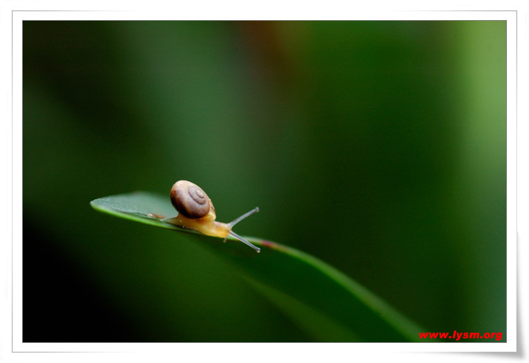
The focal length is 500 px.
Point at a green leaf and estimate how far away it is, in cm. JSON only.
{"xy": [286, 280], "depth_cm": 7.3}
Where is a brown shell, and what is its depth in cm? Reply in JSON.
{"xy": [190, 200], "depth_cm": 8.7}
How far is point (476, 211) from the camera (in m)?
0.104
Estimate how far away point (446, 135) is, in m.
0.108
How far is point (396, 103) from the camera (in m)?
0.109
